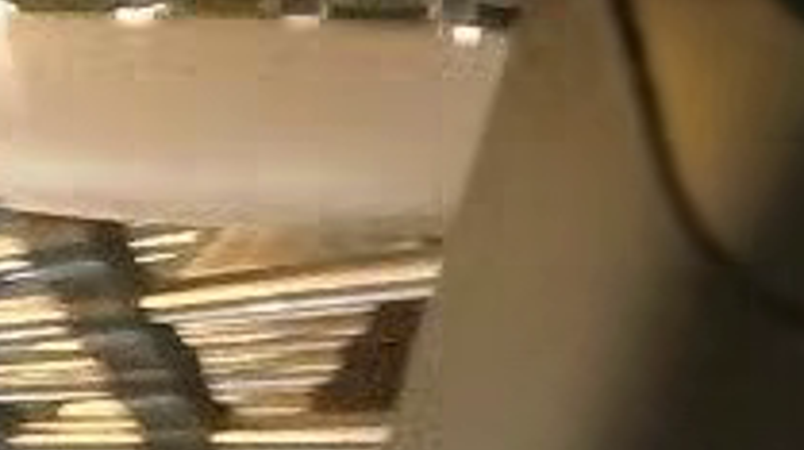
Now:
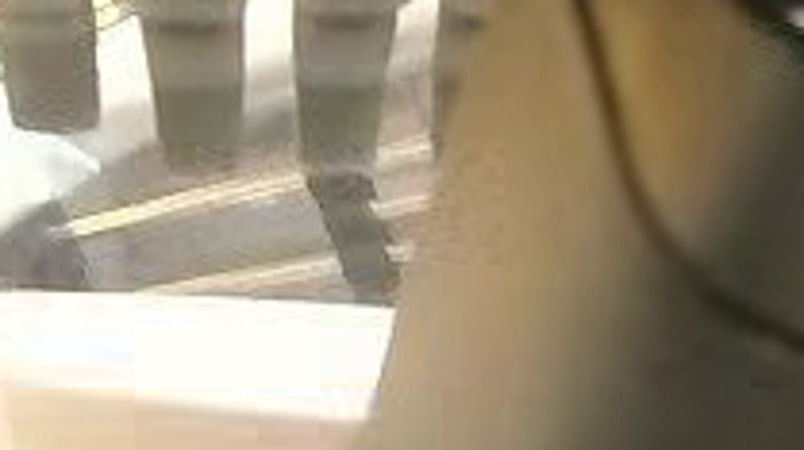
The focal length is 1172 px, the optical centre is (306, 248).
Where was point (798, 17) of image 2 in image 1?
on the gripper
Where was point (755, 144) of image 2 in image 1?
on the gripper
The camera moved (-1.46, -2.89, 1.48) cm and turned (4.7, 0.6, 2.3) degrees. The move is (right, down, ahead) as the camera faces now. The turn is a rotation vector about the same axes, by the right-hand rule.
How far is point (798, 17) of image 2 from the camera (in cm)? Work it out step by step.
Match in image 1: it moves with the camera, so can't triangulate
Estimated depth ≈ 5.1 cm
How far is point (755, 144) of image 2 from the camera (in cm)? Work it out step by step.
Match in image 1: it moves with the camera, so can't triangulate
Estimated depth ≈ 5.1 cm
